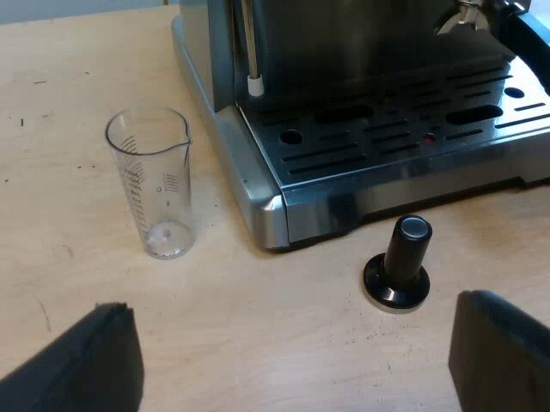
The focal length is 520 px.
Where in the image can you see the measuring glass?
(153,184)

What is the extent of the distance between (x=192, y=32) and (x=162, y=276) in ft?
0.74

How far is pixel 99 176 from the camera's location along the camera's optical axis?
1.534 ft

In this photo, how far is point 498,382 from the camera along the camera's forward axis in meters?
0.10

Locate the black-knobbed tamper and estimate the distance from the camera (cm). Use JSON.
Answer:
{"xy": [399, 265], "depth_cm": 36.3}

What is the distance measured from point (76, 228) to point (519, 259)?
1.179 feet

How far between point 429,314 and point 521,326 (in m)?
0.30

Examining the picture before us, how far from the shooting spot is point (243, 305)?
38.3 cm

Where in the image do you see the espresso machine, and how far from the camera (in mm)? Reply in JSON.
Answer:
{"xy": [258, 202], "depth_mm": 383}

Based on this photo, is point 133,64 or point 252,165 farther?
point 133,64

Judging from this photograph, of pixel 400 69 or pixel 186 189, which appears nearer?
pixel 186 189

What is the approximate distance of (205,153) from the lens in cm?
49.5

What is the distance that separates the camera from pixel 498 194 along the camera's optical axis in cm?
47.3

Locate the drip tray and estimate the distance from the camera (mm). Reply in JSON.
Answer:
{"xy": [387, 137], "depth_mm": 434}

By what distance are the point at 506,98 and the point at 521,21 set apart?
0.13 m

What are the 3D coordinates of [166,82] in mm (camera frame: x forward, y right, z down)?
(569, -126, -148)

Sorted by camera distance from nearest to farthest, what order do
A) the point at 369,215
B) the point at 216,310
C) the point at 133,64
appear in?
1. the point at 216,310
2. the point at 369,215
3. the point at 133,64

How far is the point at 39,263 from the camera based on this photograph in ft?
1.32

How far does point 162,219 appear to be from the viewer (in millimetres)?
375

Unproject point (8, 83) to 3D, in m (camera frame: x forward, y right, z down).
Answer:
(0.555, -0.289, -0.143)

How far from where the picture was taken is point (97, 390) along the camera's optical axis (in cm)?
9.5
